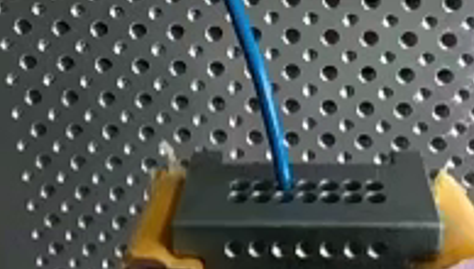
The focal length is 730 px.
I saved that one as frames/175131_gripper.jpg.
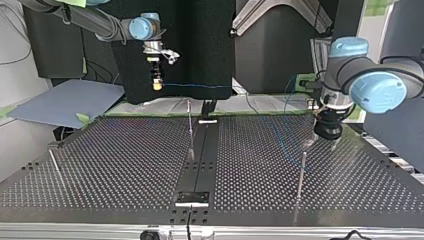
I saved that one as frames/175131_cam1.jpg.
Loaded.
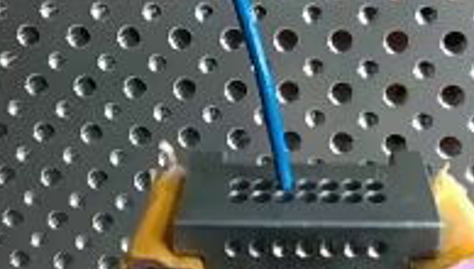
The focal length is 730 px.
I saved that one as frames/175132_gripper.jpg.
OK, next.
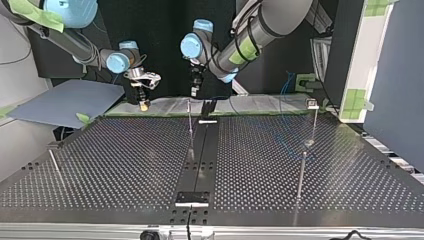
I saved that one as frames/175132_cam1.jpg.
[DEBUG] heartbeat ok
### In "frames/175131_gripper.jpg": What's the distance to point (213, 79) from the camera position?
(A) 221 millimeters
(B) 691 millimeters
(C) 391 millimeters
(C) 391 millimeters

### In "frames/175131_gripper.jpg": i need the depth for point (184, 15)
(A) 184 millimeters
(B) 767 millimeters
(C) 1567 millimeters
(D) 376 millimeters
(D) 376 millimeters

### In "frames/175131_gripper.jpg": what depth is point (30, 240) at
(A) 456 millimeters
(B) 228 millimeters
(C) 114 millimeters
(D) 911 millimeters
(A) 456 millimeters

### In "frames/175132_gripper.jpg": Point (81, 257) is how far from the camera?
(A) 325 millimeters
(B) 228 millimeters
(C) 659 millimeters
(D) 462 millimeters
(A) 325 millimeters

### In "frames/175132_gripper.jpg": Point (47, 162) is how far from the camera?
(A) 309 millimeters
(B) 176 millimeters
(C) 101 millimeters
(A) 309 millimeters

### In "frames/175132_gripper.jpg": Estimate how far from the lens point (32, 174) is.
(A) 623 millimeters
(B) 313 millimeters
(B) 313 millimeters

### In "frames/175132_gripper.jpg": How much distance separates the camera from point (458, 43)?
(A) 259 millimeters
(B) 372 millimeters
(A) 259 millimeters

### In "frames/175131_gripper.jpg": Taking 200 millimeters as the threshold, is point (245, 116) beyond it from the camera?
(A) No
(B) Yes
(B) Yes

